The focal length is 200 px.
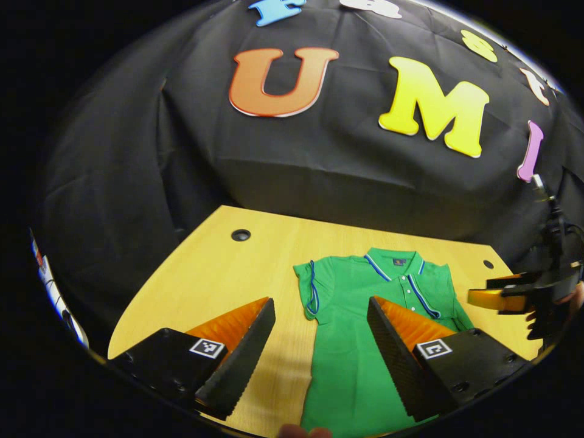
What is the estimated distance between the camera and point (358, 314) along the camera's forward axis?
286 millimetres

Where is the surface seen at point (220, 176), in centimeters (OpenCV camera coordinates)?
(-23.5, -15.2, 58.7)

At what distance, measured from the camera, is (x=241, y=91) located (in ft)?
1.443

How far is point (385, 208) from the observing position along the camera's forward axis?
1.740ft

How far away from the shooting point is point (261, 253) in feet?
1.449

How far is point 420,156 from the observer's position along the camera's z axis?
16.69 inches

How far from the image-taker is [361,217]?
0.565m

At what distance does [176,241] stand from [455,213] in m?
1.009

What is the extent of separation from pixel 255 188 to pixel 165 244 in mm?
421

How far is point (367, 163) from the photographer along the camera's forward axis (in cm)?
47.5

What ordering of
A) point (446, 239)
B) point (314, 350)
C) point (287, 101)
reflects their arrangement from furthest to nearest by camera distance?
point (446, 239) > point (287, 101) > point (314, 350)

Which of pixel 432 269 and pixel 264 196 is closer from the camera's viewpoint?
pixel 432 269

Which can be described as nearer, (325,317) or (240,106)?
(325,317)

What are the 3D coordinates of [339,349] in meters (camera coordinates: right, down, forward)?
(0.061, 0.224, 0.225)

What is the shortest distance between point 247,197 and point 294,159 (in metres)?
0.205

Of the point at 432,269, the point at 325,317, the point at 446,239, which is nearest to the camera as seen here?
the point at 325,317

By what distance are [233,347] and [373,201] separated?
1.773 feet

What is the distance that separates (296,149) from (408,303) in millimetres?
504

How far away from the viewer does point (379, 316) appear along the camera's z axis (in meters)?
0.105

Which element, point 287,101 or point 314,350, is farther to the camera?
point 287,101

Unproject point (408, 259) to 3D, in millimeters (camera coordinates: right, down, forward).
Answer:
(306, 124, 440)

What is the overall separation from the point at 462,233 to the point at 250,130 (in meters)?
0.817

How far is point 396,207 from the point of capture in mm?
519
